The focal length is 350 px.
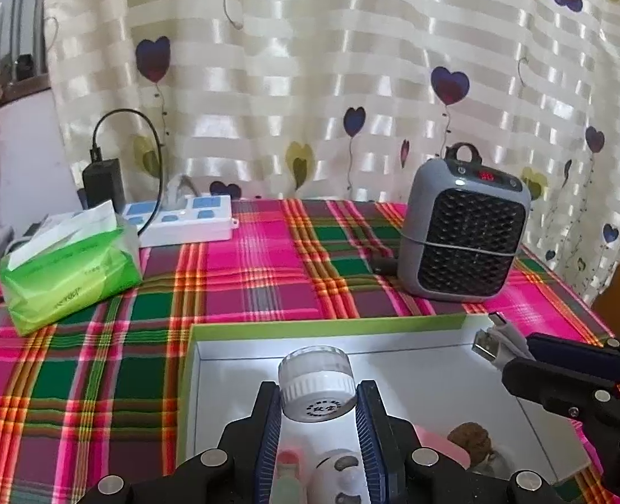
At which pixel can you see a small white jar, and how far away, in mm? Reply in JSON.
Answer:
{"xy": [316, 382], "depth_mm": 105}

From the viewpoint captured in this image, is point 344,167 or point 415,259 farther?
point 344,167

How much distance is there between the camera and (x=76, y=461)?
14.4 cm

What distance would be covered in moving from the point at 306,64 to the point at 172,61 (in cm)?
17.4

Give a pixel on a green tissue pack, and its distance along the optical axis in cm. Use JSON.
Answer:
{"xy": [69, 271], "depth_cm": 24.9}

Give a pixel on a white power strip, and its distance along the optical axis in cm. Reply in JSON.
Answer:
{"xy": [185, 216], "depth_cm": 36.8}

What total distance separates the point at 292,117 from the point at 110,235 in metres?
0.286

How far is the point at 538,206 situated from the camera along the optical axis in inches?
24.21

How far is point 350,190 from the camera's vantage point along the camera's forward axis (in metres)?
0.516

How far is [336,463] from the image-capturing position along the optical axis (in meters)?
0.156

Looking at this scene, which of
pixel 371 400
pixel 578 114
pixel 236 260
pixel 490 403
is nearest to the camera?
pixel 371 400

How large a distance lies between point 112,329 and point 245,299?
0.385 feet

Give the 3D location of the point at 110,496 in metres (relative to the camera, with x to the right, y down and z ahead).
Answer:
(-0.045, 0.051, 0.052)

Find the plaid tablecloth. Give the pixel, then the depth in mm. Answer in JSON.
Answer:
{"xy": [37, 415], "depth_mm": 162}

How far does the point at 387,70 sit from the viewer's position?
427 mm

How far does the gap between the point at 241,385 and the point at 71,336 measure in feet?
0.509

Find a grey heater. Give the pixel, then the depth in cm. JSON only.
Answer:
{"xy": [463, 235], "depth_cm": 27.6}

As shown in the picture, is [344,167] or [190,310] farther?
[344,167]

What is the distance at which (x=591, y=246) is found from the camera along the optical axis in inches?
26.26

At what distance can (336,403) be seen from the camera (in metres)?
0.107

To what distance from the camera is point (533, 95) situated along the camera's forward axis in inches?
18.81

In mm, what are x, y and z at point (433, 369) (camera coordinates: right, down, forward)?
(94, 86, 237)
